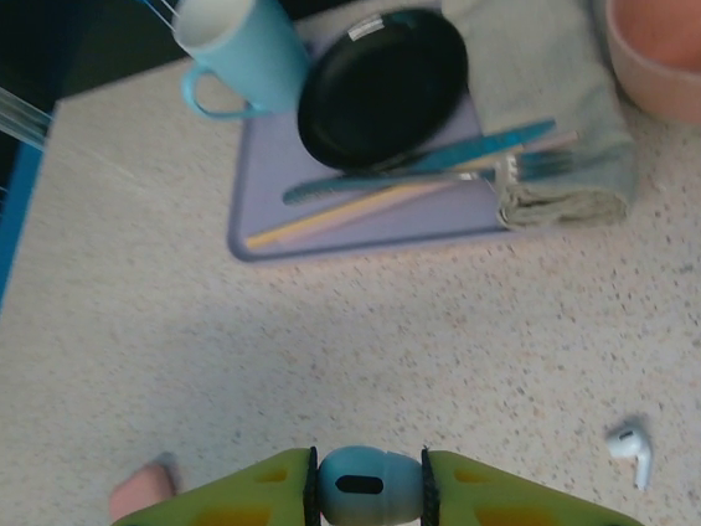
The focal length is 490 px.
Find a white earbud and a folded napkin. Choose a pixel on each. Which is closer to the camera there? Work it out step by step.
White earbud: pixel (362, 486), depth: about 8.2 cm
Folded napkin: pixel (549, 94), depth: about 32.7 cm
Depths: 8.2 < 32.7
Closer to the camera: white earbud
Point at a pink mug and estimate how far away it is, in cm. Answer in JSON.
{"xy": [686, 57], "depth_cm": 30.3}
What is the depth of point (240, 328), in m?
0.417
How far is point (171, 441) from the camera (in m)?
0.417
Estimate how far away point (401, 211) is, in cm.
37.3
